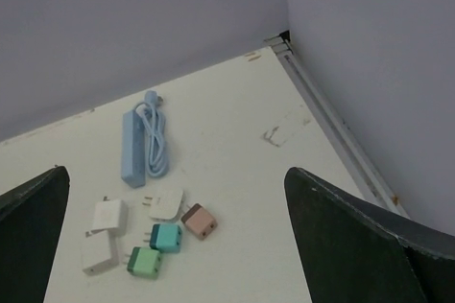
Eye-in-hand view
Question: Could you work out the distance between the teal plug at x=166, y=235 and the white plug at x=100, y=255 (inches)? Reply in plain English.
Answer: That's roughly 4.5 in.

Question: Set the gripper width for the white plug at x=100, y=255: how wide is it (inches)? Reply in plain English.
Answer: About 2.3 in.

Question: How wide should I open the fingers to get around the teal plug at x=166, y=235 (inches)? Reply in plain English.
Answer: I'd say 2.0 in.

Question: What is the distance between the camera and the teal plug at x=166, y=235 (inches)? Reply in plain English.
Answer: I'd estimate 23.8 in.

